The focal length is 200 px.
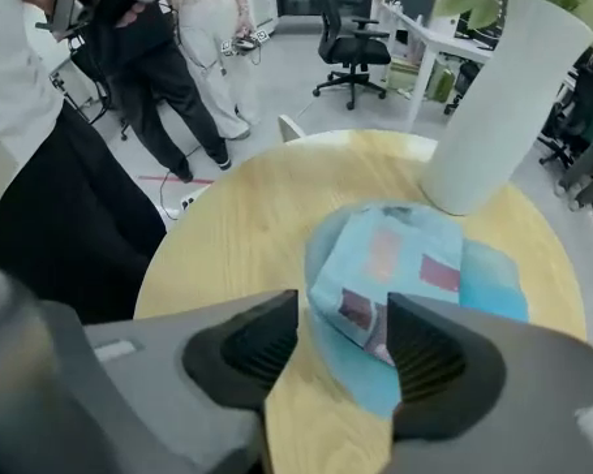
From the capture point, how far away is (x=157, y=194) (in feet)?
4.167

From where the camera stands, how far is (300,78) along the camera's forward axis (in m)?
1.648

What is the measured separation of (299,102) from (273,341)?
6.010 ft

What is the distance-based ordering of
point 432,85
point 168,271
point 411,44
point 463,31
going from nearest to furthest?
point 168,271, point 463,31, point 411,44, point 432,85

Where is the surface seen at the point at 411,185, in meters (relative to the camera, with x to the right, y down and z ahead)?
(0.165, -0.071, 0.244)

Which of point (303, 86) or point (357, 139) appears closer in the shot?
point (357, 139)

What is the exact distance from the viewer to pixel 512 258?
0.174m

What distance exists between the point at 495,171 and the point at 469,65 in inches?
74.35

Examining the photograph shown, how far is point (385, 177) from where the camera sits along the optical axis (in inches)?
10.08

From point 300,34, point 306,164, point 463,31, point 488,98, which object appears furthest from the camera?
point 300,34

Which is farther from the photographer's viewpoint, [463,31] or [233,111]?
[233,111]

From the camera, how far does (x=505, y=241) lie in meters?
0.185

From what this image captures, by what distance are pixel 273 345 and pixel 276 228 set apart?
0.167m

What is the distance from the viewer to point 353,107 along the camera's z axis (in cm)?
132.6

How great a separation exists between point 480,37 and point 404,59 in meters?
1.077

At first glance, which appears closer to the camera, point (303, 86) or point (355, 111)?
point (355, 111)

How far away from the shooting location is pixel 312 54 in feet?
6.332

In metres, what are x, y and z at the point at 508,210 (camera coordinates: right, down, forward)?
(0.327, -0.024, 0.196)

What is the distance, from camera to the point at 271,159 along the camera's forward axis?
0.297 metres

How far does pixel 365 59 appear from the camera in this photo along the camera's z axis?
1.000m

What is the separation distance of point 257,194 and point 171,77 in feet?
3.176

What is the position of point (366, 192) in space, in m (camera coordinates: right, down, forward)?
(0.096, -0.061, 0.252)

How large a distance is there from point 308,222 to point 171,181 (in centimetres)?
142.9
